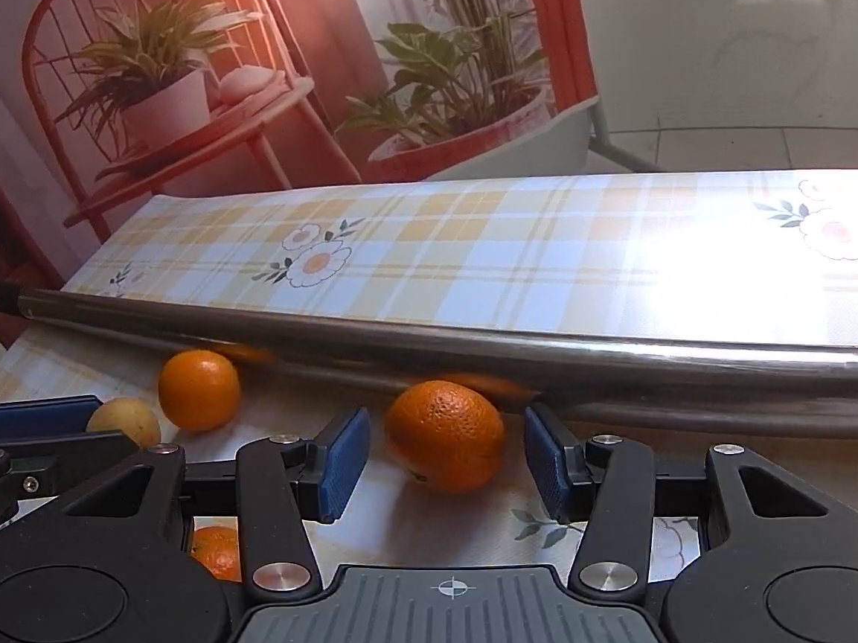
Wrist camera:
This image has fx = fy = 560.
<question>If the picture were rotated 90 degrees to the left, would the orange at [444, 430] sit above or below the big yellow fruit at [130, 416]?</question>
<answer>above</answer>
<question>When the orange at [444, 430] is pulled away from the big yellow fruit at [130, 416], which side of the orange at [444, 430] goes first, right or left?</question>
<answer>right</answer>
